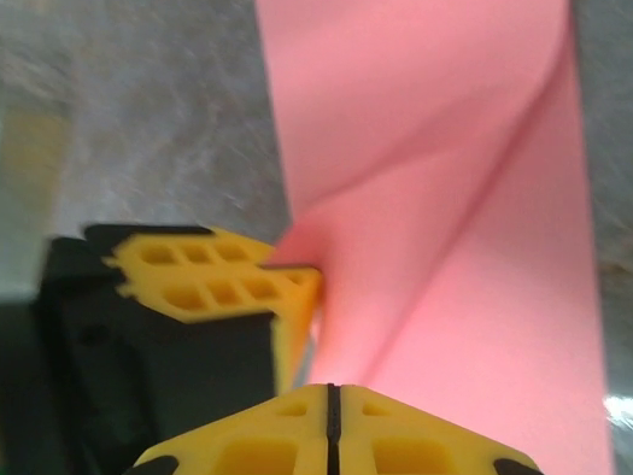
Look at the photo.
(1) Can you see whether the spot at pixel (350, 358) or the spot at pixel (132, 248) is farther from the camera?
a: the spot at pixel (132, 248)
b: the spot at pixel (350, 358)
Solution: b: the spot at pixel (350, 358)
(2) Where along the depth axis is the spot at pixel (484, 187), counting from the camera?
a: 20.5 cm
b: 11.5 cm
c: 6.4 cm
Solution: b: 11.5 cm
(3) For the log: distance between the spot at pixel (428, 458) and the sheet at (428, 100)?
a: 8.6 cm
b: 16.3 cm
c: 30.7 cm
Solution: a: 8.6 cm
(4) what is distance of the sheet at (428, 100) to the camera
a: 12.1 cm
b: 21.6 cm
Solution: a: 12.1 cm
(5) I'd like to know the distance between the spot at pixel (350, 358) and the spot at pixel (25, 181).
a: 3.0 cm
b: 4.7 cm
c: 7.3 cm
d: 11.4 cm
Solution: d: 11.4 cm
